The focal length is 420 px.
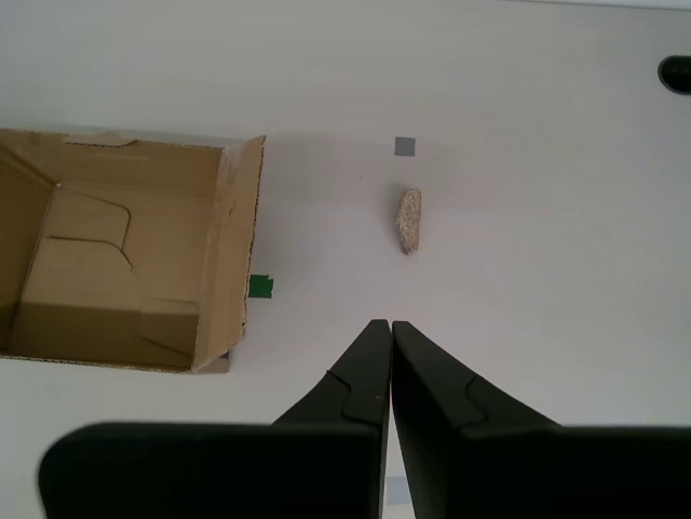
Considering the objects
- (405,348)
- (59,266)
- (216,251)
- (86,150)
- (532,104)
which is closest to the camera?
(405,348)

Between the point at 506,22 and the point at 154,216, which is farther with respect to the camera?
the point at 506,22

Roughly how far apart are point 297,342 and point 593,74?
1.648ft

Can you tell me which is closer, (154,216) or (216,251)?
(216,251)

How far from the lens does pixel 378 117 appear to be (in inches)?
20.42

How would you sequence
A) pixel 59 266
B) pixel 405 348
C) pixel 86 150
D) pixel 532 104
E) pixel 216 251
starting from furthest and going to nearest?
pixel 532 104
pixel 59 266
pixel 86 150
pixel 216 251
pixel 405 348

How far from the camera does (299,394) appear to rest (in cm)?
43.3

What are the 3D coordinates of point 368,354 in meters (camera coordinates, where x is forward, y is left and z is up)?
(0.083, -0.003, -0.018)

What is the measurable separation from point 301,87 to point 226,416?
39.7 centimetres

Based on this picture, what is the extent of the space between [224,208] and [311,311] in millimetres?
159

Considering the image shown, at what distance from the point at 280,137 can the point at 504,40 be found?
32.4 centimetres

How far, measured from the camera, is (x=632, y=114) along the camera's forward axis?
0.523 m

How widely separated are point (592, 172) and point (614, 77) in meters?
0.143

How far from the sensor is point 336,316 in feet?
1.493

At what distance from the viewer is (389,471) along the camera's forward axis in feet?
1.358

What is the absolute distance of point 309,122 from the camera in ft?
1.692

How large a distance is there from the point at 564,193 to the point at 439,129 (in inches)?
6.54

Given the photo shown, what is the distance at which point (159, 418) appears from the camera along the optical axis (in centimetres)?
42.3

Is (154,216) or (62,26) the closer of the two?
(154,216)

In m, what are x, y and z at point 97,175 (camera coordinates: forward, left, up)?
(0.461, 0.284, 0.098)

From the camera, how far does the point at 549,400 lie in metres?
0.438

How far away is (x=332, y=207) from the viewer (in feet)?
1.601

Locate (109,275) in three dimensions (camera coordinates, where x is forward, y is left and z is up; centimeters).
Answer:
(45.1, 26.4, -1.2)
